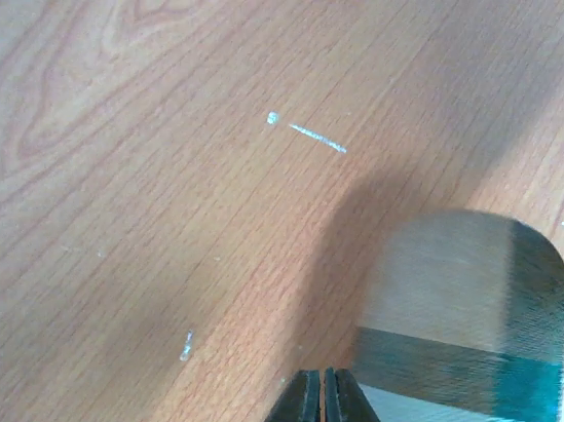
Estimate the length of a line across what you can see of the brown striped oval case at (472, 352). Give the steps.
Physical span ≈ 8.0 cm
Edge pixels: (356, 342), (563, 361)
Span in the image = √((563 - 356)² + (361 - 342)²) = 208 px
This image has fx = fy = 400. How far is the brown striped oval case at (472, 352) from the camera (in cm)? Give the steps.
Depth = focal length × physical span / span in the image = 400 × 8.0 / 208 = 15.4 cm
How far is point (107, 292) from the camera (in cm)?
13.8
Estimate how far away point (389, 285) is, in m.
0.15
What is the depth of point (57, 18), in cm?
14.5
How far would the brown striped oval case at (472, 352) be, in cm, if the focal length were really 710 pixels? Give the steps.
Depth = focal length × physical span / span in the image = 710 × 8.0 / 208 = 27.3 cm
